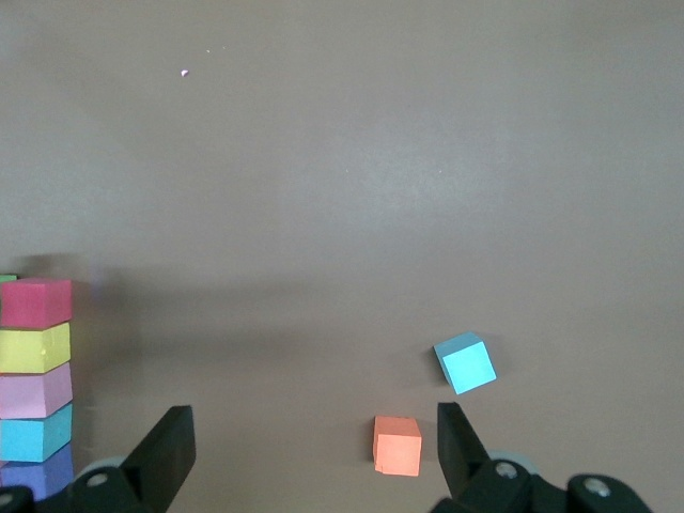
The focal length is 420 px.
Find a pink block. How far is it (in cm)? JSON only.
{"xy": [36, 304], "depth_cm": 55.4}
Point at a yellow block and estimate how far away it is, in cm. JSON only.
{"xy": [32, 352], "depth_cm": 56.0}
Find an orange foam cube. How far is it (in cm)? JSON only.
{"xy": [398, 438], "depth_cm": 58.7}
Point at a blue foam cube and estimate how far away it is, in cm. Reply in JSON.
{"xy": [464, 357], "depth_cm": 57.9}
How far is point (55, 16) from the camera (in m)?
0.577
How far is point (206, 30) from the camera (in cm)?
58.3
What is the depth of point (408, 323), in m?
0.626
